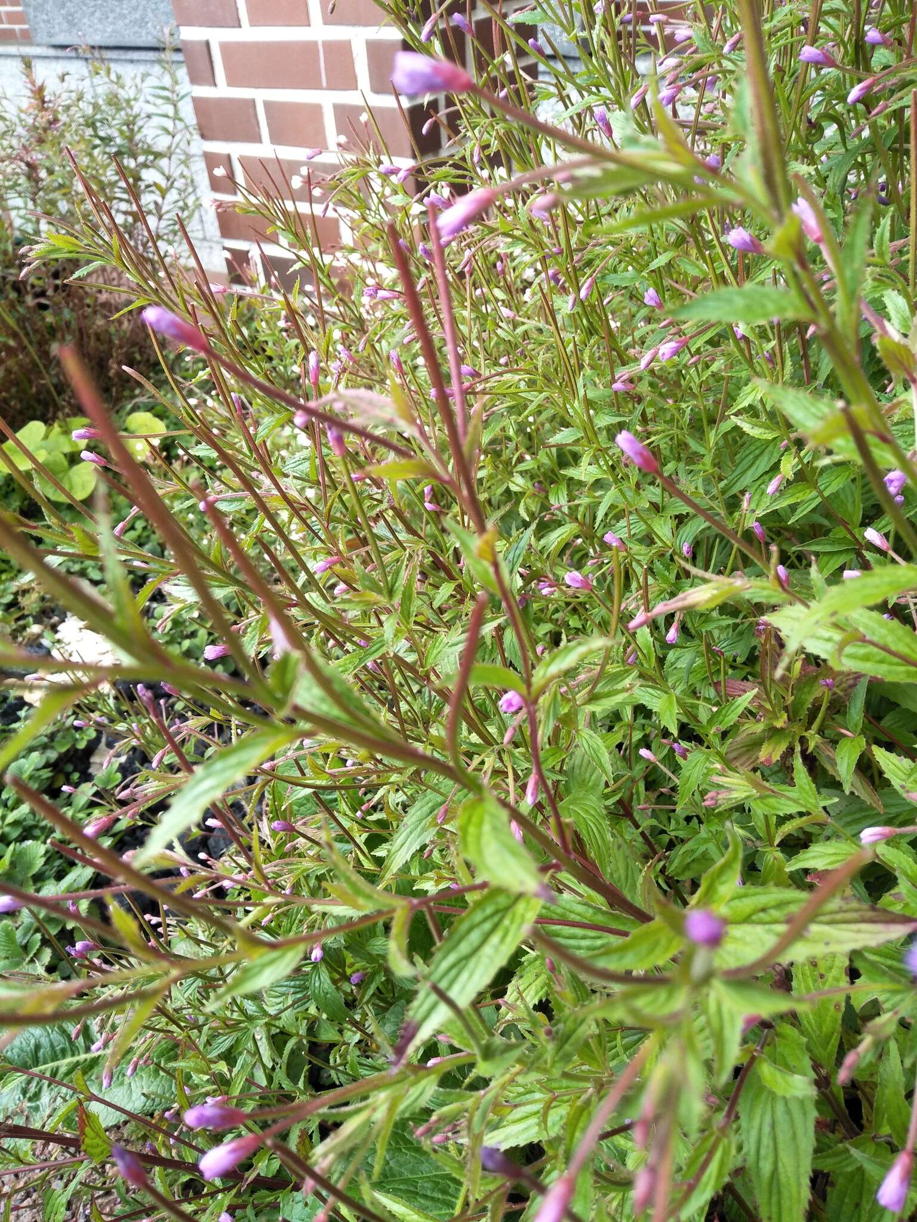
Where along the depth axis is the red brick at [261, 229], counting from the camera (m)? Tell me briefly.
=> About 1.71m from the camera.
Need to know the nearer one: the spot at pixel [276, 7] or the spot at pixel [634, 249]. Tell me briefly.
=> Should be the spot at pixel [634, 249].
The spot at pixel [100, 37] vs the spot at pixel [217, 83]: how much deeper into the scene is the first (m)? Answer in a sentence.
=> The spot at pixel [100, 37] is 0.41m farther back.
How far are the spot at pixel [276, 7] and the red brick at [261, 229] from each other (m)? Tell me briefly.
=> Straight line: 0.27m.
